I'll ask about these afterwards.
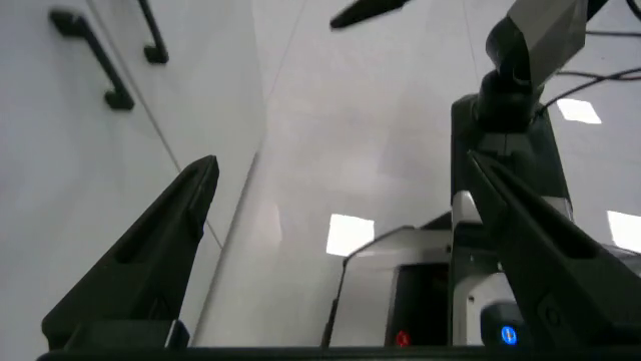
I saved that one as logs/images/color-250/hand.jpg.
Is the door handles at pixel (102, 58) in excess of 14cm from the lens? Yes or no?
yes
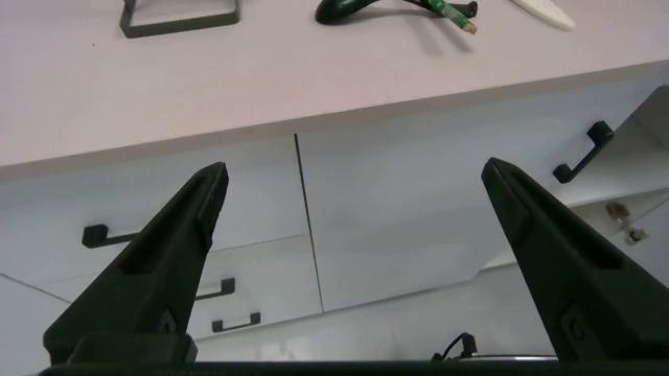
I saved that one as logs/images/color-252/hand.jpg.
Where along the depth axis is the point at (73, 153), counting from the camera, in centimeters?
25.3
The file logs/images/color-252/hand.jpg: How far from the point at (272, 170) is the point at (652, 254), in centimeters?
90.8
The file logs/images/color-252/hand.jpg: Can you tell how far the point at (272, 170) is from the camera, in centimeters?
33.1
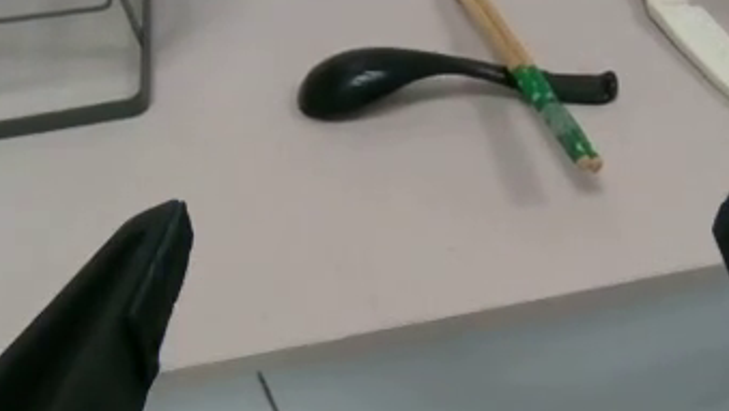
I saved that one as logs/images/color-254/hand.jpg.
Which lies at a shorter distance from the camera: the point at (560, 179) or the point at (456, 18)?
point at (560, 179)
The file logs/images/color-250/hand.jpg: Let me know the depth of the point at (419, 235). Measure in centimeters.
68.9
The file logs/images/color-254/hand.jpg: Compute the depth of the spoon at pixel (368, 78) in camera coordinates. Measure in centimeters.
34.7
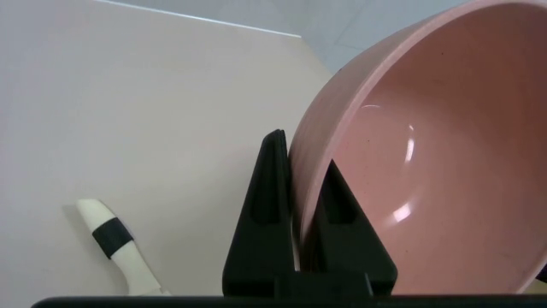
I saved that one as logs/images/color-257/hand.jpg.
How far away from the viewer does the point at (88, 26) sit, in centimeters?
42.0
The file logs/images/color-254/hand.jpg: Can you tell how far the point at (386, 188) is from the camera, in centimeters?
32.6
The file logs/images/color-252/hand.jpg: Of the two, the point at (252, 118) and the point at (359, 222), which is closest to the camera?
point at (252, 118)
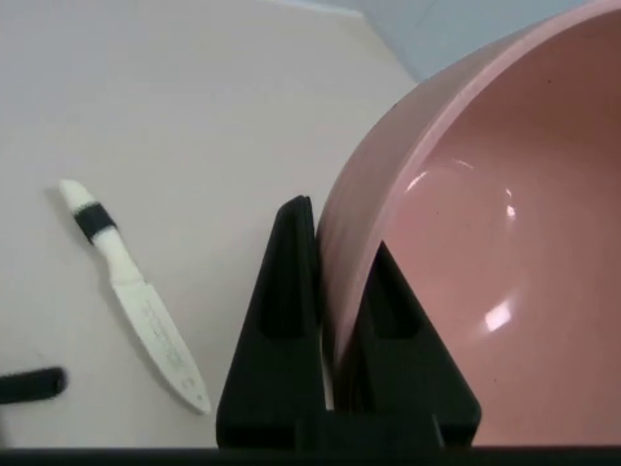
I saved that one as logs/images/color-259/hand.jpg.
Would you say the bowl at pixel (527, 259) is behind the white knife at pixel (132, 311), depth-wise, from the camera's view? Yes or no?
no
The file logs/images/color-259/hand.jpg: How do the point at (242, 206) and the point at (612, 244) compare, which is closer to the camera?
point at (612, 244)
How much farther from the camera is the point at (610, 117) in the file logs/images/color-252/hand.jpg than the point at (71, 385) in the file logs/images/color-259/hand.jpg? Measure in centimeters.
12.4
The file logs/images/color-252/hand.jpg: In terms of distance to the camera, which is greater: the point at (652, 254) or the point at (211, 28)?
point at (652, 254)
